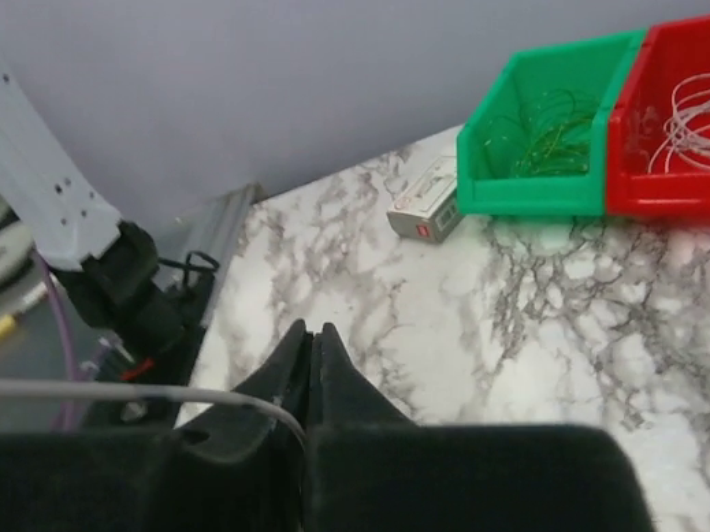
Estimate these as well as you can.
### Quick one: depth of the surface at (571, 312)? Report lengths in m.
0.380

### Work out which of the surface at (175, 194) and the surface at (268, 66) is closer to the camera.
surface at (268, 66)

### distance from camera to the surface at (212, 4)? Report lengths in m.
0.626

### Find the distance between the surface at (385, 201) and the camera. Report lengths in m.
0.594

### From this vantage point, how far off is the surface at (245, 298)? Report lengths in m.
0.575

### Tell me if the surface at (338, 93) is beyond 1 m from the camera.
no

